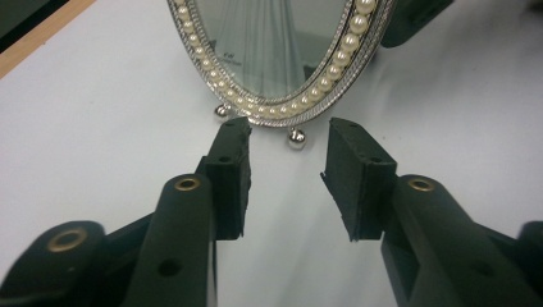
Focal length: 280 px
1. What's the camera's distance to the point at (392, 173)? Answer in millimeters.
approximately 79 mm
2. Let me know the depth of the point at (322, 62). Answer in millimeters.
approximately 135 mm
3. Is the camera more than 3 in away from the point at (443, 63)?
yes
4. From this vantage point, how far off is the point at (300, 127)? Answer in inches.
approximately 7.1 in
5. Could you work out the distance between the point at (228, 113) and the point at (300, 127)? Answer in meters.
approximately 0.050 m
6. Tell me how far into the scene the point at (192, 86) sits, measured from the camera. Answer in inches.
approximately 8.7 in
